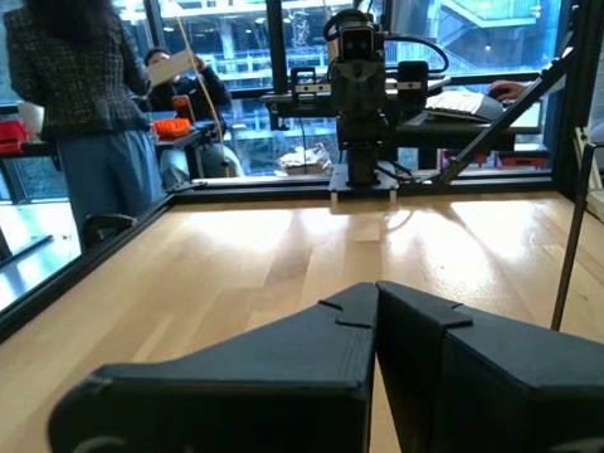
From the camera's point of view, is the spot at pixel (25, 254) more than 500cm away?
no
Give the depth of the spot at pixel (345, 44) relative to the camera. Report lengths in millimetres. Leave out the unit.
561
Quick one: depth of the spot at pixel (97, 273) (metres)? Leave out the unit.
0.534
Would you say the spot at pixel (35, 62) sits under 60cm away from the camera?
no
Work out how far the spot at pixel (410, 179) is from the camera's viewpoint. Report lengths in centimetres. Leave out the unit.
77.1
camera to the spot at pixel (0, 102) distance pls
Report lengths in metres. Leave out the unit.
2.986
